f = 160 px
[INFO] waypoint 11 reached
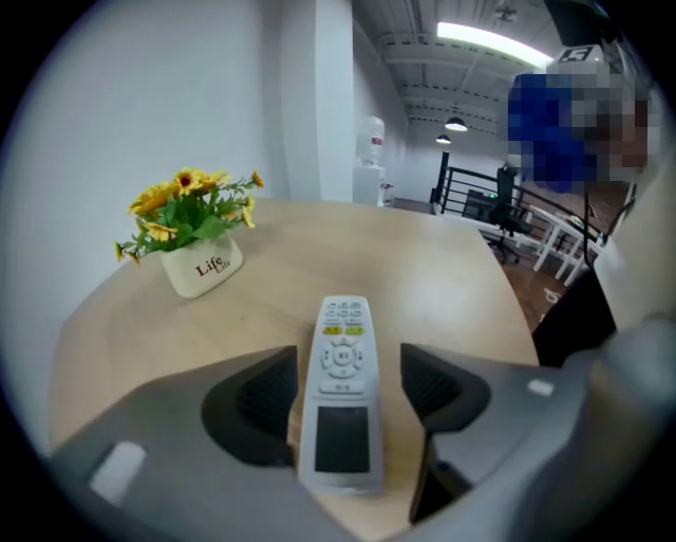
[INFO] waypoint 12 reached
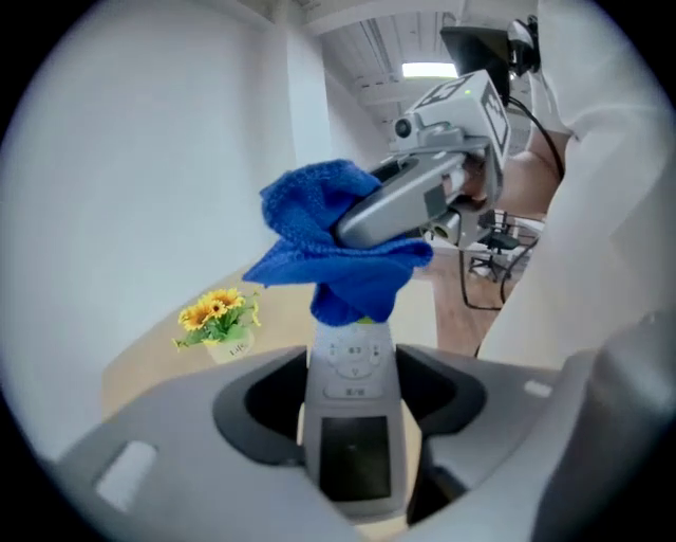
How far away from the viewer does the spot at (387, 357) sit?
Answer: 99 mm
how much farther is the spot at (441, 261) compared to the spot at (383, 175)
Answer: 1940 mm
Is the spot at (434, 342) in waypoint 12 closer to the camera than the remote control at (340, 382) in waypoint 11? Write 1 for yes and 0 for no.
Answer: 0
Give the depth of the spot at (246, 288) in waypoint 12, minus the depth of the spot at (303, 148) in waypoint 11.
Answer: -121 mm
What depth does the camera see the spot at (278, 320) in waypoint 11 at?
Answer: 159 mm
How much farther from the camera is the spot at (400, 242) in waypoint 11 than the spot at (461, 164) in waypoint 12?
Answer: 209 mm
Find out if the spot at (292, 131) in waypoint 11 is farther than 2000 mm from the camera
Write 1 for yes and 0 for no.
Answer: 0
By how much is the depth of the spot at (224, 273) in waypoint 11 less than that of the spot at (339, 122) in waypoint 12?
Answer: 1376 mm
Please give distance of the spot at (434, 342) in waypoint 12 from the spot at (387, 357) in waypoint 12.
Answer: 314 mm
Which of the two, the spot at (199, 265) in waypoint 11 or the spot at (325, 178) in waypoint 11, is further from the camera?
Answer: The spot at (325, 178) in waypoint 11
